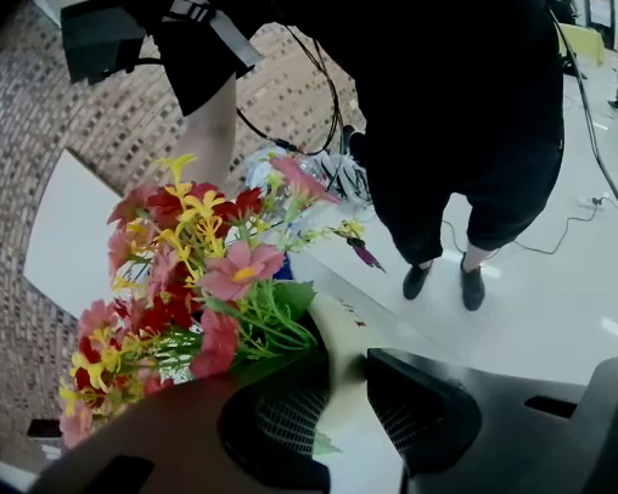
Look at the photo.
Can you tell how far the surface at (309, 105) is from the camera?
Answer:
1.5 metres
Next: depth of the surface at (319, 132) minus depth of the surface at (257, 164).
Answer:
0.3 metres
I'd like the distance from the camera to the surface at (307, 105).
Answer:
1.4 metres
